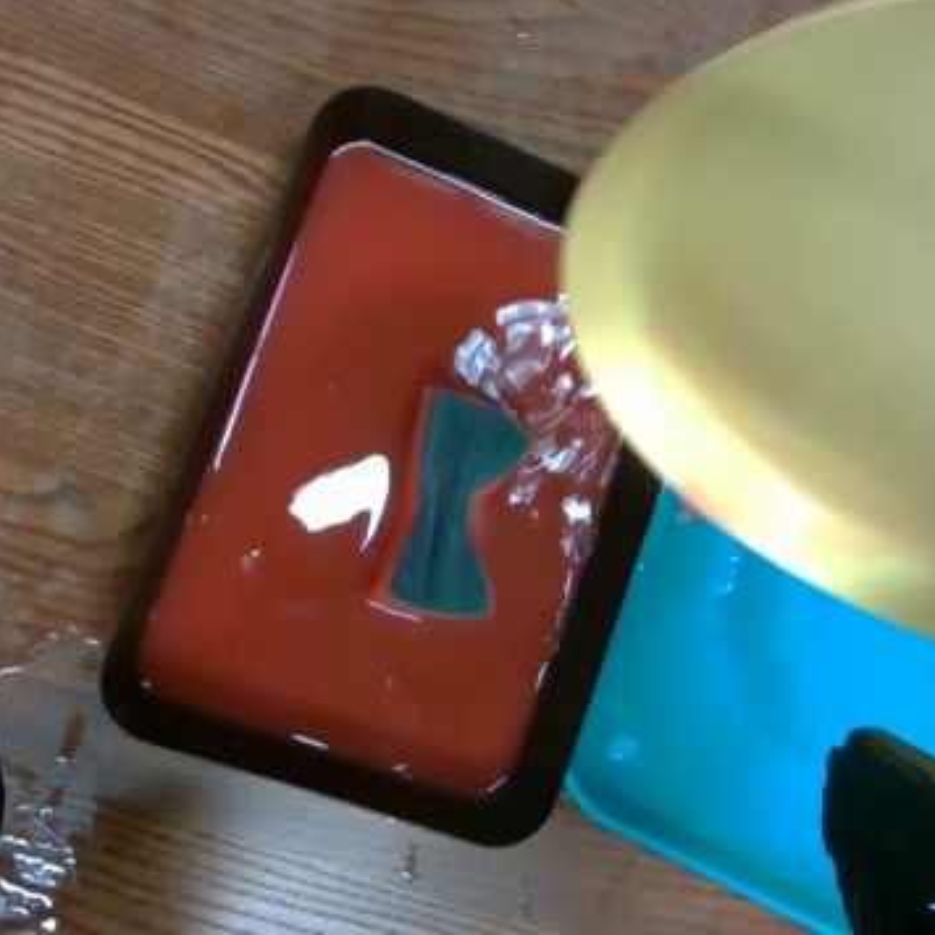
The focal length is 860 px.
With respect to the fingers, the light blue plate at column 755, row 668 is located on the right.
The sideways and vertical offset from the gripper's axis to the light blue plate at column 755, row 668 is 159 mm right and 190 mm down.
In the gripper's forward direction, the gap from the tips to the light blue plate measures 247 mm.
